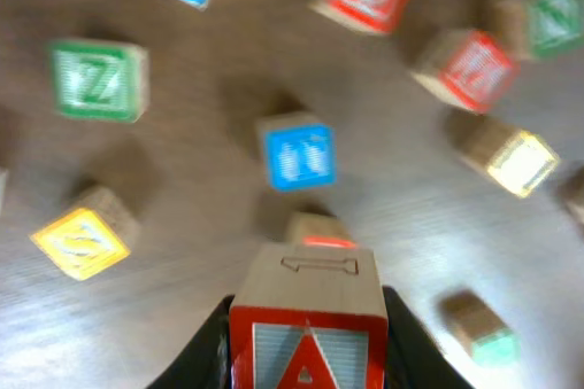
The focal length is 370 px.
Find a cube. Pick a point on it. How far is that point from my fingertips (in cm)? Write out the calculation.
Where the fingertips would meet: at (297, 315), depth ≈ 9.5 cm
Cube: at (308, 310), depth ≈ 7.1 cm
Ahead = object depth − fingertip depth = 7.1 − 9.5 = -2.4 cm
Right of the fingertips ≈ 0.2 cm
Down from the fingertips ≈ -1.0 cm
Distance = √(ahead² + right² + down²) = √((-2.4)² + 0.2² + (-1.0)²) = 2.6 cm
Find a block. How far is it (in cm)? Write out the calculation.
Location: (86, 240)
Opposite edges: (68, 210), (113, 264)
Size in the image = √((113 − 68)² + (264 − 210)²) = 70 px
Real size ≈ 3.3 cm
Distance = focal length × real size ÷ size in the image = 370 × 3.3 ÷ 70 = 17.4 cm
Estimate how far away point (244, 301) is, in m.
0.074
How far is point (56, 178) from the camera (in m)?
0.193
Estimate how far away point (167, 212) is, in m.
0.212
